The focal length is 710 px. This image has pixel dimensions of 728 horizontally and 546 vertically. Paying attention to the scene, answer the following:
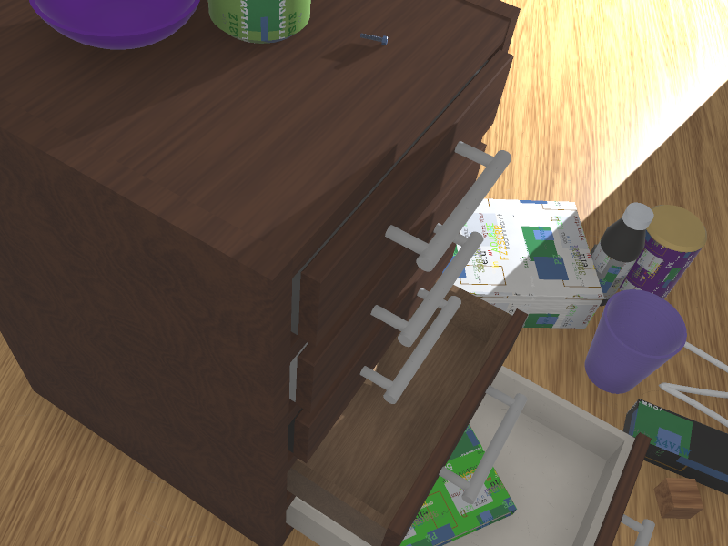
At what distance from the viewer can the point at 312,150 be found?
0.385m

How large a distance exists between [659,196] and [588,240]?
157 millimetres

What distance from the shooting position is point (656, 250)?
821mm

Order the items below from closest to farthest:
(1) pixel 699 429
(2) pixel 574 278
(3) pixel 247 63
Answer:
(3) pixel 247 63
(1) pixel 699 429
(2) pixel 574 278

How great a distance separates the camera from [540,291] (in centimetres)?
80.4

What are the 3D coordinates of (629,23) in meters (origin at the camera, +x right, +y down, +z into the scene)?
(0.488, -0.460, 1.300)

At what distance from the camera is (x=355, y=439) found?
2.073ft

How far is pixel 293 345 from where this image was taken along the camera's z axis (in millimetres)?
404

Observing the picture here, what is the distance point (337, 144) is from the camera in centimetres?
39.0

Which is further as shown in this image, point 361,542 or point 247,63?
point 361,542

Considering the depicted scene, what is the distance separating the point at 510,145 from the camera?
41.58 inches

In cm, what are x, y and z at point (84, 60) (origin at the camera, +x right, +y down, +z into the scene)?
(-16.4, -12.4, 41.4)

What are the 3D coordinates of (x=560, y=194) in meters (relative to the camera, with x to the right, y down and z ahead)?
(0.278, -0.112, 1.001)

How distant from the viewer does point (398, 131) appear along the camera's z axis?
15.81 inches

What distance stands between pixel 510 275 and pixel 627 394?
0.189m

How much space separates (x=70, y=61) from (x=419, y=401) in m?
0.414

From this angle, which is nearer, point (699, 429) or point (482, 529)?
point (482, 529)

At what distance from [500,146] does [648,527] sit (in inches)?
23.02

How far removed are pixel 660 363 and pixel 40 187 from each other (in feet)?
2.010

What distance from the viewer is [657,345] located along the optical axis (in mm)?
788

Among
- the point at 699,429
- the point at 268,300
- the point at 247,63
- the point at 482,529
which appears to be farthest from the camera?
the point at 699,429

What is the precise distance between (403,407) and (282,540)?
167 mm

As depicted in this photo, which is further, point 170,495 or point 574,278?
point 574,278
